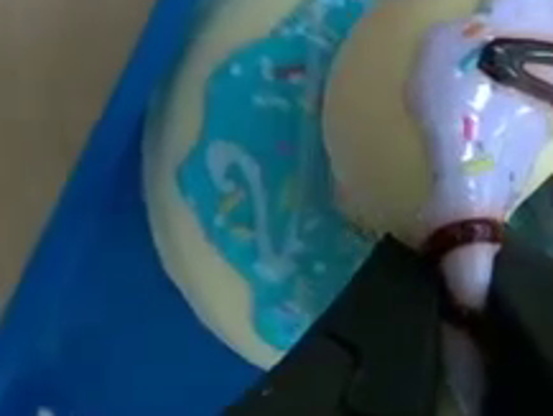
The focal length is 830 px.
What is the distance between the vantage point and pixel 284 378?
2.65 inches

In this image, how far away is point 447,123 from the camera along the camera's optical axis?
0.303 feet

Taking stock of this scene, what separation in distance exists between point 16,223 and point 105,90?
0.03 meters

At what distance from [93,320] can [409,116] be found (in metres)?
0.11

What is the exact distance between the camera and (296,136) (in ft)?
0.39

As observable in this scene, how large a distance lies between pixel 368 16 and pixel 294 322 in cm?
4.4

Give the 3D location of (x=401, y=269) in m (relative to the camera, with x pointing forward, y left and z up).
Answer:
(0.089, -0.014, -0.006)

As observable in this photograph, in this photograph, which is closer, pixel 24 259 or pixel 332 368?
pixel 332 368

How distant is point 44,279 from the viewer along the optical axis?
124 mm

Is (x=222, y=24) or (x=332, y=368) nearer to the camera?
(x=332, y=368)

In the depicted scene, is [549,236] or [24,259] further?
[24,259]

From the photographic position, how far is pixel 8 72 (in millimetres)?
173

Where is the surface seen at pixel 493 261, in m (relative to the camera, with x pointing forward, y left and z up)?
(0.089, -0.024, -0.006)

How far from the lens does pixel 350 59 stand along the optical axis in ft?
0.34

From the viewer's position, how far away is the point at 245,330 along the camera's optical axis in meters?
0.12

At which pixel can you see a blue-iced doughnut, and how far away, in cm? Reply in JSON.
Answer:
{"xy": [245, 192], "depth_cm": 12.2}

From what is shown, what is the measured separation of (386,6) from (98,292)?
0.338ft

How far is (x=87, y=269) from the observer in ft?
0.59
